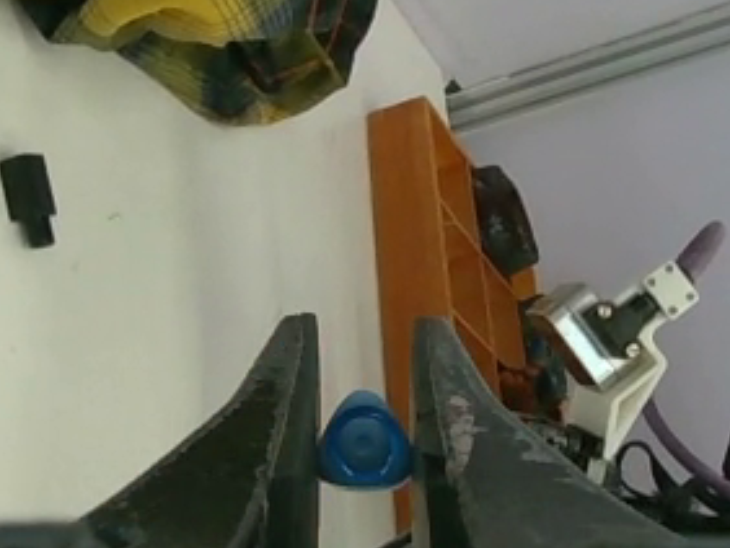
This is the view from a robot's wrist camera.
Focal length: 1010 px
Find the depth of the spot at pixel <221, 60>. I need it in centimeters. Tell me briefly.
The depth of the spot at pixel <221, 60> is 50.2 centimeters.
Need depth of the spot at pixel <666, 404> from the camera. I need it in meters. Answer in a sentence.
From where the picture was taken, the spot at pixel <666, 404> is about 0.866 meters away.
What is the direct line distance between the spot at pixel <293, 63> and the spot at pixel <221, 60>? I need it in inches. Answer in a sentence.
Measured point to point, the spot at pixel <293, 63> and the spot at pixel <221, 60> are 2.0 inches apart.
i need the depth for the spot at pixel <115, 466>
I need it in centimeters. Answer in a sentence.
The spot at pixel <115, 466> has a depth from the camera of 37.9 centimeters.
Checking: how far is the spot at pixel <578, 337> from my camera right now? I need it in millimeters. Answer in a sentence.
The spot at pixel <578, 337> is at a depth of 405 millimeters.
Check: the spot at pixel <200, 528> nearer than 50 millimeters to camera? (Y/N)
N
